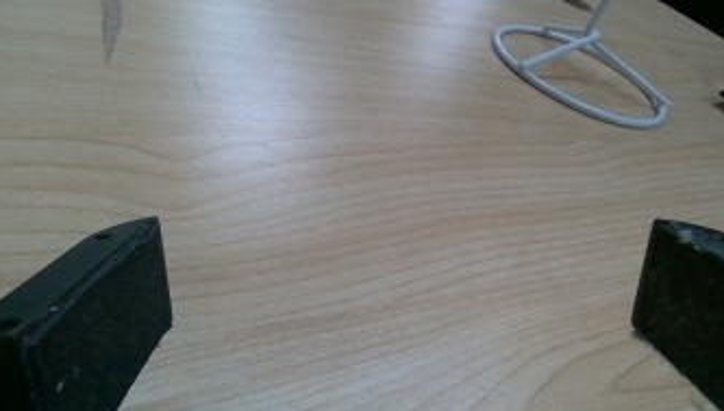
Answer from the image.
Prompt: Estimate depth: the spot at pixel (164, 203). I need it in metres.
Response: Its depth is about 0.156 m.

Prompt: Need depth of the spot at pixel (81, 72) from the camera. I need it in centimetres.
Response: 19.3 cm or so.

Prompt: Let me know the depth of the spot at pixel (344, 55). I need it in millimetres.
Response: 272 mm or so.

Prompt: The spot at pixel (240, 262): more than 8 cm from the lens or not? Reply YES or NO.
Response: YES

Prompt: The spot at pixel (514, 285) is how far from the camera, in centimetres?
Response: It's roughly 17.5 cm from the lens.

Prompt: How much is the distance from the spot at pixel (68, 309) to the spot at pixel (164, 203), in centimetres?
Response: About 10.2 cm apart.

